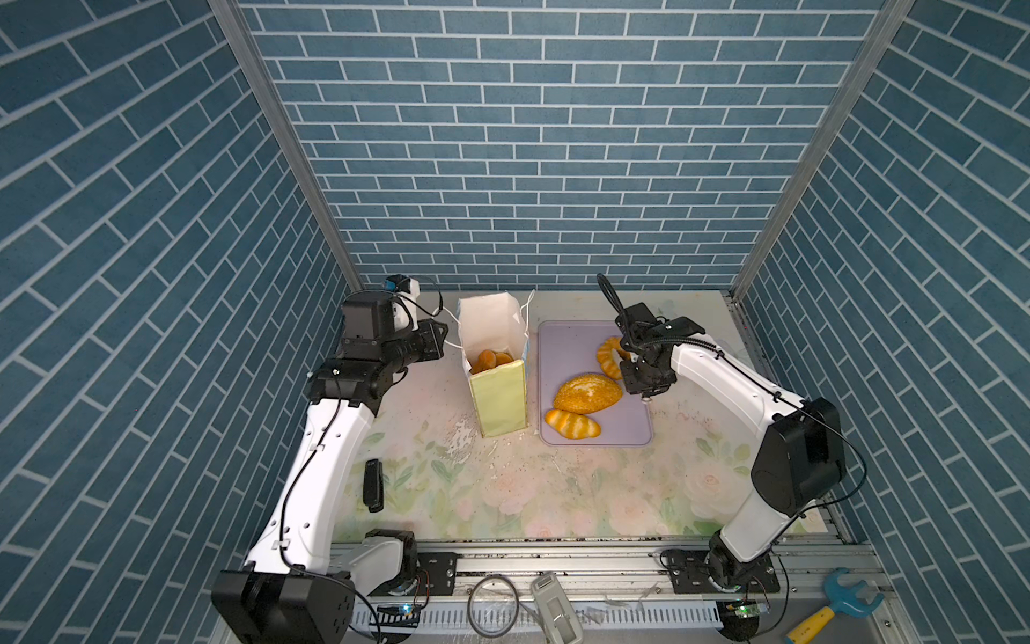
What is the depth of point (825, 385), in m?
0.907
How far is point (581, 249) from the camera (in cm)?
116.2
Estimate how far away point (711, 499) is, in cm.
85.0
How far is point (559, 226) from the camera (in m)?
1.098
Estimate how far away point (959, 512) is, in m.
0.620
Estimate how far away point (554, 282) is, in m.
1.270
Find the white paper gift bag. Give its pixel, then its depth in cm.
(497, 321), 94.0 cm
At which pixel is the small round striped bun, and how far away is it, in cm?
(491, 358), 98.1 cm
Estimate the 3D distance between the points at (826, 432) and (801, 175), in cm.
75.6
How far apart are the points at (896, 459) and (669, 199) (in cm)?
72.7
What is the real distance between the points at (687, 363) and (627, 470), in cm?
39.1
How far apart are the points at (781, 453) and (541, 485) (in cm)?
53.3
